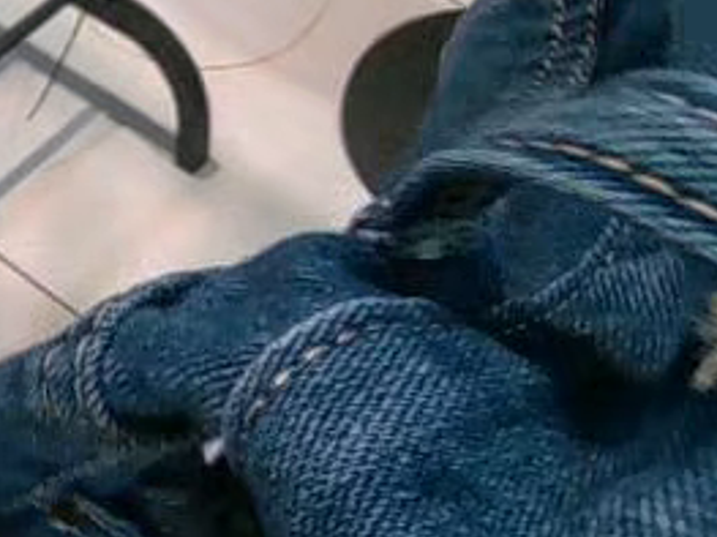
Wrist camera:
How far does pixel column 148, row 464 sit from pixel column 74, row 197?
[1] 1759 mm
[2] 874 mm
2
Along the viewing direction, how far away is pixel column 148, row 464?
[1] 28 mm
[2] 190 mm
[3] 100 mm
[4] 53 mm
3
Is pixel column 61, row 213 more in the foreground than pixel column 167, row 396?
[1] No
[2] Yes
1
